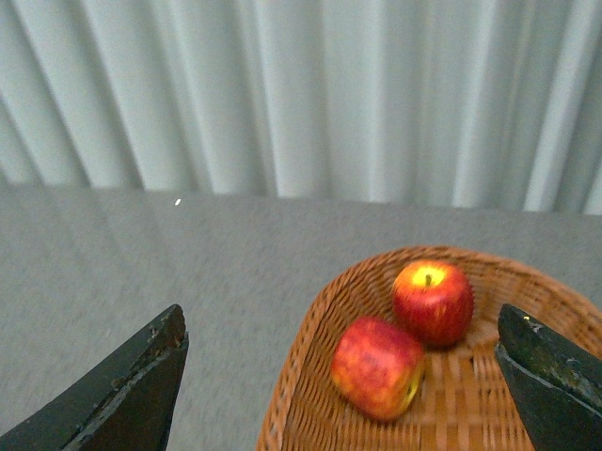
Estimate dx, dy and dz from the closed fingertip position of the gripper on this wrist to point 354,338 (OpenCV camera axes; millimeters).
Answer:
(30, 58, 174)

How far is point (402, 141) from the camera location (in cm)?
57.1

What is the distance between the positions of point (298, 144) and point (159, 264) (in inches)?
11.25

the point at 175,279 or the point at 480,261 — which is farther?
the point at 175,279

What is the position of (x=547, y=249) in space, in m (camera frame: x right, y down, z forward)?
(0.310, 0.023, 0.466)

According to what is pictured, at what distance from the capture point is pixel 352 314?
353mm

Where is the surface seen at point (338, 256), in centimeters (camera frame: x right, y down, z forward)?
(4.9, 3.3, 49.8)

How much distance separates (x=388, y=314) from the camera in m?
0.373

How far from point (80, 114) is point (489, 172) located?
0.700 m

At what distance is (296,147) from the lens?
2.024 ft

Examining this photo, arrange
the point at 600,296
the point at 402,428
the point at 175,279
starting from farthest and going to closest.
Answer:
1. the point at 175,279
2. the point at 600,296
3. the point at 402,428

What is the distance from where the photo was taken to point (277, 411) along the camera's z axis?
0.248 meters

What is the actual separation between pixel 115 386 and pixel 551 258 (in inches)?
20.03

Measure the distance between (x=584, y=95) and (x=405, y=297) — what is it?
38.6cm

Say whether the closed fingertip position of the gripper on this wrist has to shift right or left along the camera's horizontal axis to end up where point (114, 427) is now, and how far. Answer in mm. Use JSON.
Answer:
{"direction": "left", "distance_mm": 42}

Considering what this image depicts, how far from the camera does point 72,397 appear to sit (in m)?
0.065

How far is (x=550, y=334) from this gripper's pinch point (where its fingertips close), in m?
0.051

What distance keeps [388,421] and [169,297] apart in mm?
298

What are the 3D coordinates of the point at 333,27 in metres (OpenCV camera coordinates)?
(0.046, -0.284, 0.521)

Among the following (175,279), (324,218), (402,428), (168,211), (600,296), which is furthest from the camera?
(168,211)

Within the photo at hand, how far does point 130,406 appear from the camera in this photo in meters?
0.070

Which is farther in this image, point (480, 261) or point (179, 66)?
point (179, 66)

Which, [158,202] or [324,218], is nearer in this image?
[324,218]

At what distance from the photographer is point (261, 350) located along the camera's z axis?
0.375m

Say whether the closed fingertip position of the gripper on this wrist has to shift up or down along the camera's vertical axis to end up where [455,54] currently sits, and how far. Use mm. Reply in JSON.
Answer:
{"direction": "up", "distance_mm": 256}

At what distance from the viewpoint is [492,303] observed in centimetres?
35.2

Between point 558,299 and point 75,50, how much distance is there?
75.1 cm
